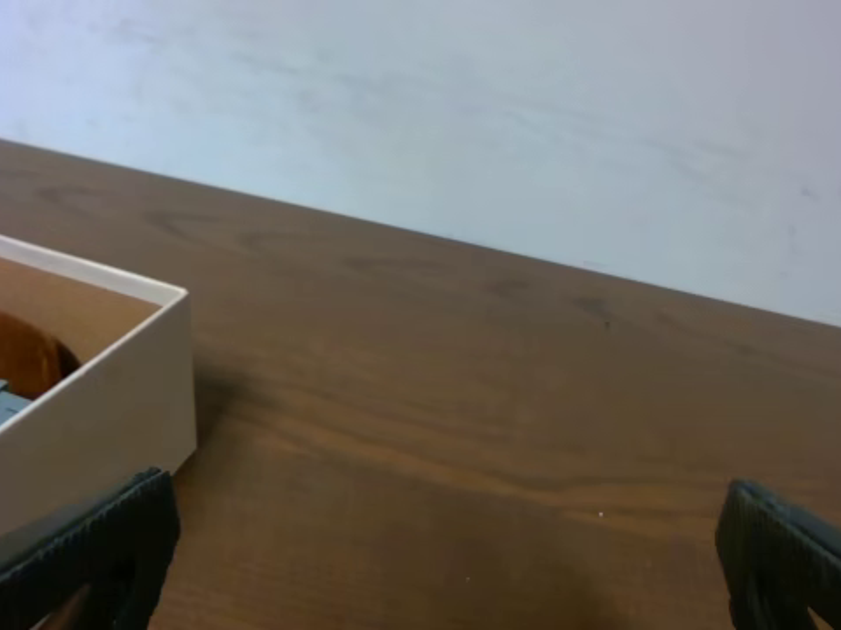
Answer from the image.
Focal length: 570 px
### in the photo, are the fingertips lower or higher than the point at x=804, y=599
In the photo, the fingertips appear higher than the point at x=804, y=599.

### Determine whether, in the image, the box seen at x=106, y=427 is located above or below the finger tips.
The box seen at x=106, y=427 appears above the finger tips in the image.

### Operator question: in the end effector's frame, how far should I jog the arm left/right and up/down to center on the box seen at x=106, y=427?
Aligning the claw with the box seen at x=106, y=427 in the gripper's frame takes 13.4 cm to the left and 6.5 cm down.

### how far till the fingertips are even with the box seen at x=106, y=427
11.4 cm or so.

